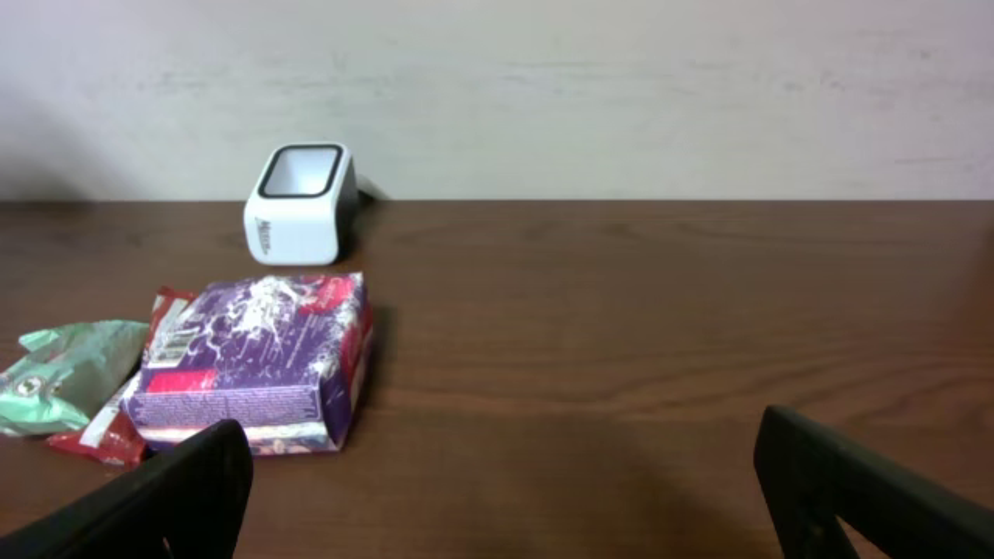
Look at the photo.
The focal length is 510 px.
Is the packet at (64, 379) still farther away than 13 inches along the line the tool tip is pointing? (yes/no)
no

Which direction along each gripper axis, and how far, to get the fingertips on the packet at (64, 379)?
10.1 inches to the left, 4.3 inches down, 6.8 inches forward

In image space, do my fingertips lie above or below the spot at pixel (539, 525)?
above

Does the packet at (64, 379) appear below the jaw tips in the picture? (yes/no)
no

